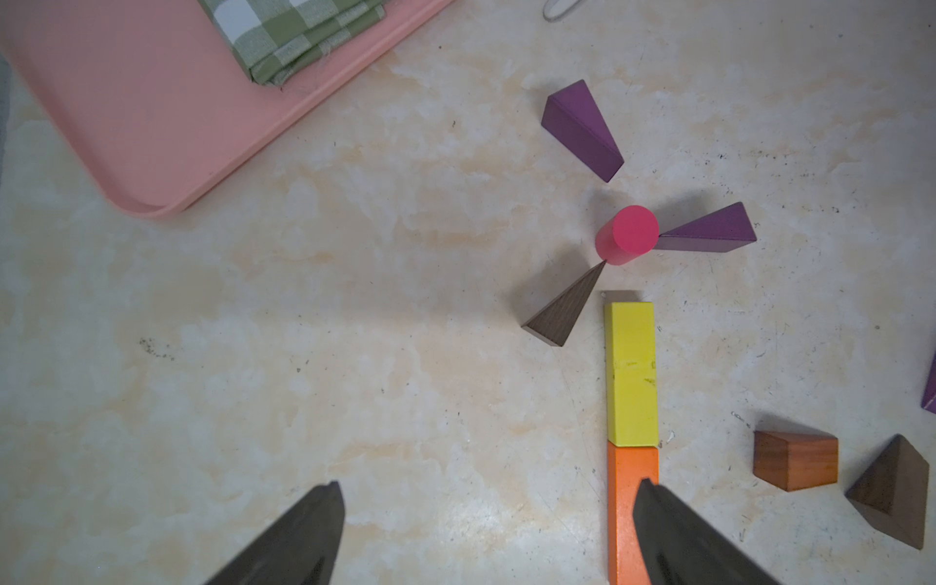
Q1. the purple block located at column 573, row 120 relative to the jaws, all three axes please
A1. right by 6.1 cm, up by 9.5 cm, forward by 17.9 cm

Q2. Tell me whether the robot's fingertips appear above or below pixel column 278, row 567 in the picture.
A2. above

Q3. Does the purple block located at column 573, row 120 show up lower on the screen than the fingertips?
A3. no

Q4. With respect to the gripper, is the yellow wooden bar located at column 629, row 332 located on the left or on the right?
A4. right

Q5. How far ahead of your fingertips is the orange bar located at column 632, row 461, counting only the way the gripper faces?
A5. 8.6 cm

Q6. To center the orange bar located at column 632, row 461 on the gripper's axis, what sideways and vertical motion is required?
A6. right by 9.9 cm, down by 9.0 cm

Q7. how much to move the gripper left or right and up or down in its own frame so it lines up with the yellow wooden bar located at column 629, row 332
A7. right by 9.9 cm, down by 2.2 cm

